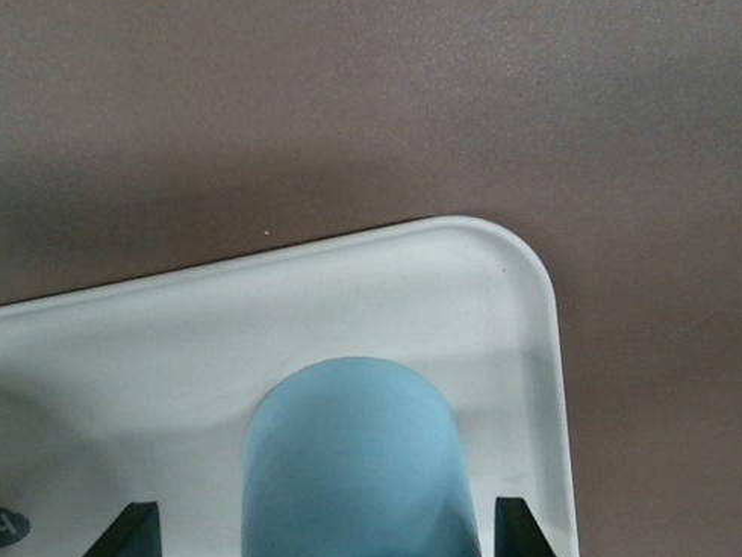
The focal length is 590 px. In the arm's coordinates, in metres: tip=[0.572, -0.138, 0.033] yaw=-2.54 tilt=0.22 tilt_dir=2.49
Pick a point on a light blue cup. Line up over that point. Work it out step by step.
Light blue cup: at (359, 545)
Going straight down, the gripper lands at: (328, 436)
Error right in the picture: about 0.007 m
Error up in the picture: about 0.017 m, ignoring height (the point only appears below the landing spot because of the viewpoint)
Picture right, in the arm's axes = (cos(yaw), sin(yaw)) = (cos(-2.54), sin(-2.54)) = (-0.824, -0.566)
Picture up, in the arm's axes = (-sin(yaw), cos(yaw)) = (0.566, -0.824)
Move = error right * picture right + error up * picture up = 0.007 * (-0.824, -0.566) + 0.017 * (0.566, -0.824) = (0.004, -0.018) m
Goal = tip + move = (0.572, -0.138) + (0.004, -0.018) = (0.576, -0.156) m
Length of the move = sqrt(0.004^2 + (-0.018)^2) = 0.018 m
Lined up before moving (within 0.02 m)? 0.018 < 0.02, so yes
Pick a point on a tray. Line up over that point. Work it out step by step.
Tray: at (87, 401)
Going straight down, the gripper lands at: (328, 436)
Error right in the picture: about -0.079 m
Error up in the picture: about 0.018 m
Picture right, in the arm's axes = (cos(yaw), sin(yaw)) = (cos(-2.54), sin(-2.54)) = (-0.824, -0.566)
Picture up, in the arm's axes = (-sin(yaw), cos(yaw)) = (0.566, -0.824)
Move = error right * picture right + error up * picture up = -0.079 * (-0.824, -0.566) + 0.018 * (0.566, -0.824) = (0.075, 0.030) m
Goal = tip + move = (0.572, -0.138) + (0.075, 0.030) = (0.647, -0.108) m
Length of the move = sqrt(0.075^2 + 0.030^2) = 0.081 m
Lined up before moving (within 0.02 m)? 0.081 >= 0.02, so no
